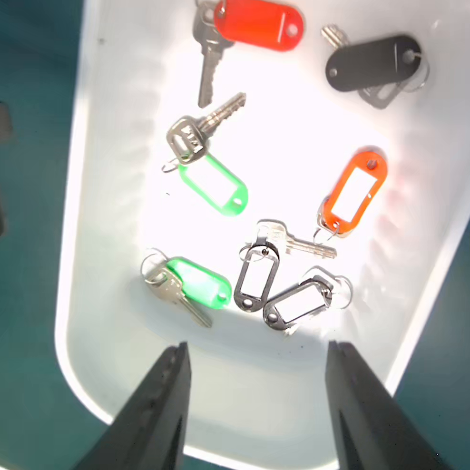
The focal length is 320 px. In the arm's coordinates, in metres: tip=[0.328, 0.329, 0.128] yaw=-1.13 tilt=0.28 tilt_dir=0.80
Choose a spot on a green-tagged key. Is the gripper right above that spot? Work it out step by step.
Green-tagged key: at (206, 288)
Where the gripper would land: (275, 243)
Gap right in the picture ≈ -0.045 m
Gap up in the picture ≈ -0.031 m
Picture right, in the arm's axes = (cos(yaw), sin(yaw)) = (cos(-1.13), sin(-1.13)) = (0.427, -0.904)
Picture up, in the arm's axes = (-sin(yaw), cos(yaw)) = (0.904, 0.427)
Move = gap right · picture right + gap up · picture up = -0.045 · (0.427, -0.904) + (-0.031) · (0.904, 0.427) = (-0.047, 0.027) m
Target = tip + move = (0.328, 0.329) + (-0.047, 0.027) = (0.281, 0.356) m
Length of the move = √((-0.047)² + 0.027²) = 0.054 m
Lined up (within 0.02 m)? 0.054 ≥ 0.02, so no
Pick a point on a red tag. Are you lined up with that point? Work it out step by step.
Red tag: at (257, 22)
Where the gripper would land: (275, 243)
Gap right in the picture ≈ -0.013 m
Gap up in the picture ≈ 0.119 m
Picture right, in the arm's axes = (cos(yaw), sin(yaw)) = (cos(-1.13), sin(-1.13)) = (0.427, -0.904)
Picture up, in the arm's axes = (-sin(yaw), cos(yaw)) = (0.904, 0.427)
Move = gap right · picture right + gap up · picture up = -0.013 · (0.427, -0.904) + 0.119 · (0.904, 0.427) = (0.102, 0.063) m
Target = tip + move = (0.328, 0.329) + (0.102, 0.063) = (0.430, 0.392) m
Length of the move = √(0.102² + 0.063²) = 0.120 m
Lined up (within 0.02 m)? 0.120 ≥ 0.02, so no
